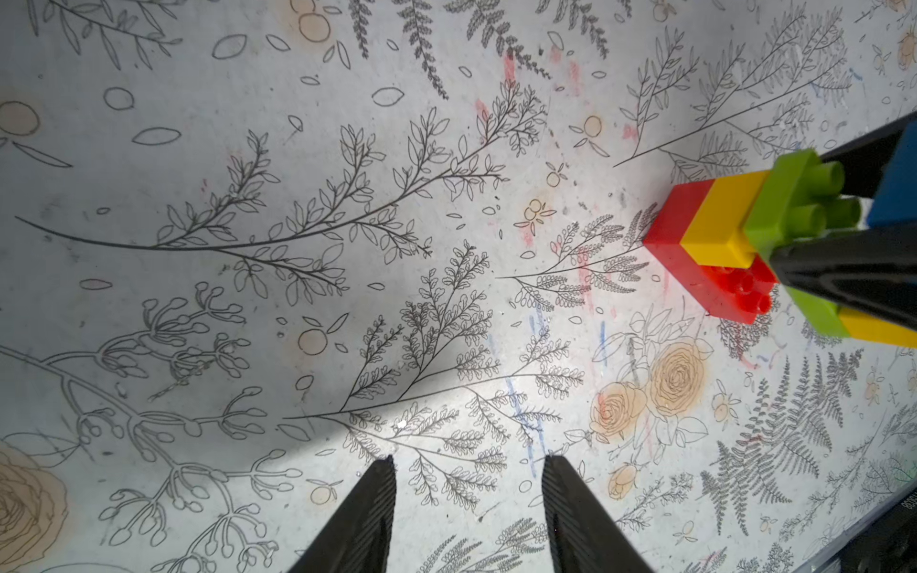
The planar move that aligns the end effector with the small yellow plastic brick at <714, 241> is 9.2 centimeters right and 4.9 centimeters up.
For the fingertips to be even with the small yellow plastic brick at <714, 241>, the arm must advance 5.1 centimeters.
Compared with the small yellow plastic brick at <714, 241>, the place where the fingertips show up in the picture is lower.
